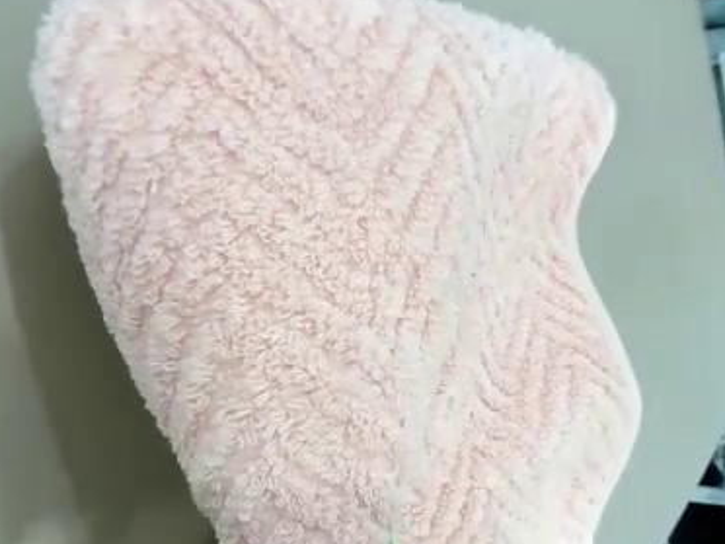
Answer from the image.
A string stretched from point (24, 320) to point (156, 351) would measure 55 millimeters.
In terms of distance to the camera, between point (156, 351) and point (115, 492) the larger belongs to point (115, 492).
Point (115, 492) and point (533, 353) are 109 millimeters apart.
The distance between the camera and point (147, 414) comes out to 174 millimeters.
The estimated depth of point (503, 365) from the camera is 161 millimeters.
Seen from the camera, point (24, 320) lies at a depth of 148 millimeters.
As far as I can tell, point (533, 353) is 167 millimeters from the camera.
The estimated distance from point (147, 414) to point (503, 365) is 91 millimeters.
